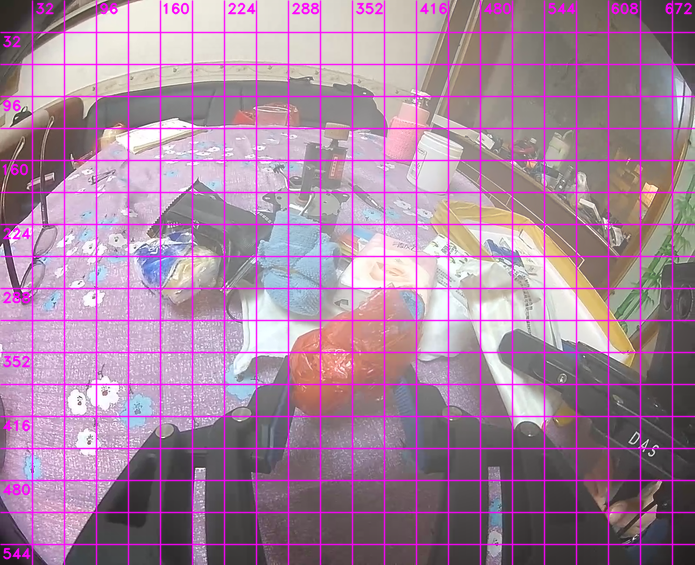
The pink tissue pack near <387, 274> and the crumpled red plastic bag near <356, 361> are 3.3 inches apart.
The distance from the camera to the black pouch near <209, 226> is 6.8 inches.
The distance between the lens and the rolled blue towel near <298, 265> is 5.8 inches.
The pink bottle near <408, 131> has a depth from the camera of 19.9 inches.
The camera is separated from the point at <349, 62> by 49.1 inches.
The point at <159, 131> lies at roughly 17.0 inches from the camera.
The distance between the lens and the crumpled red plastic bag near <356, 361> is 3.7 inches.
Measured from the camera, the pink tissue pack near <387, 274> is 6.5 inches away.
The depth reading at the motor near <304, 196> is 7.9 inches.
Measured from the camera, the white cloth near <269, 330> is 6.6 inches away.
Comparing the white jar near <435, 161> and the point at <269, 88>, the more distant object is the point at <269, 88>.
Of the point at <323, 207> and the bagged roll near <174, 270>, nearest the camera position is the bagged roll near <174, 270>.
